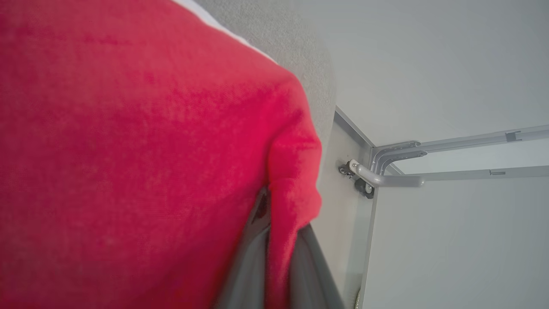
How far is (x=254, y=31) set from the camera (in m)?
0.194
